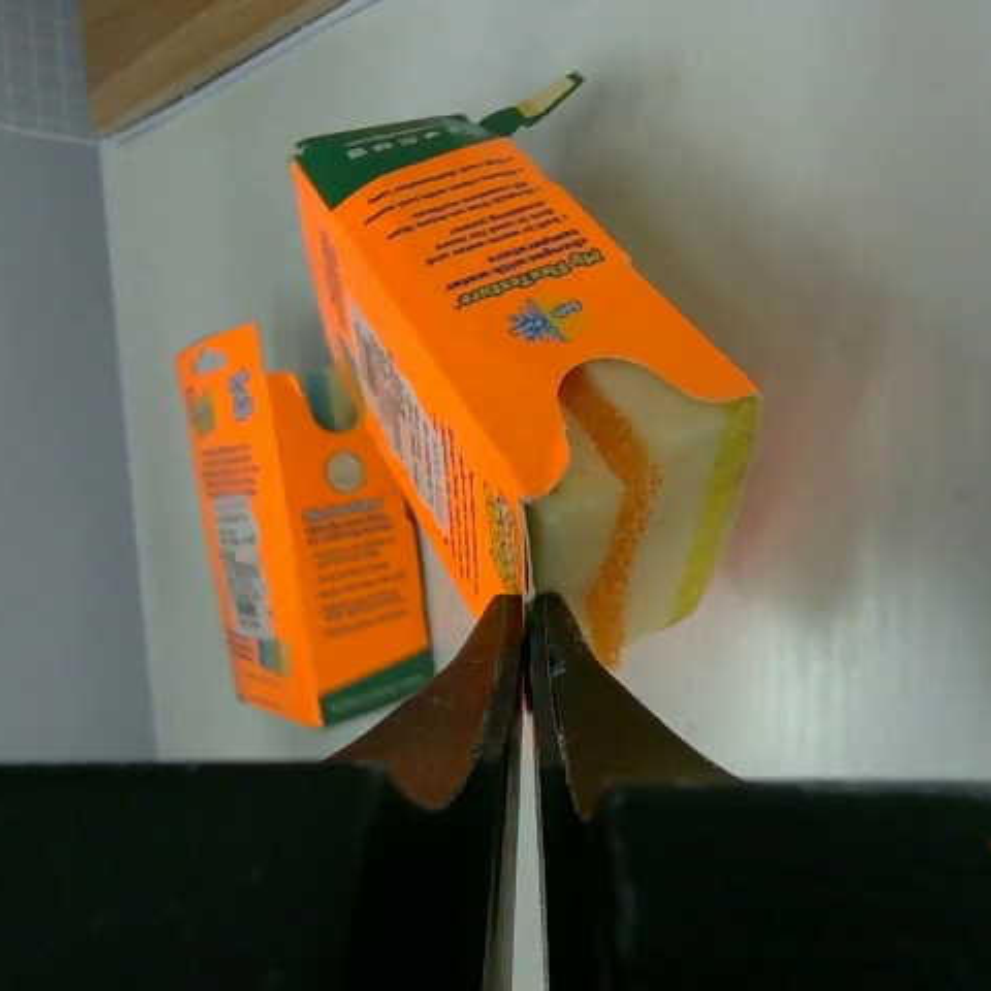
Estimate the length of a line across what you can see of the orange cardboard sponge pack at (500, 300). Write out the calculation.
Actual span ~ 12.0 cm
Opposite edges: (400, 124), (680, 618)
Span in pixels = sqrt((680 - 400)**2 + (618 - 124)**2) = 568 px
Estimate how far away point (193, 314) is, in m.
0.39
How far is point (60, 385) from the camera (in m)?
0.52
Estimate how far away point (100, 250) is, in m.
0.52
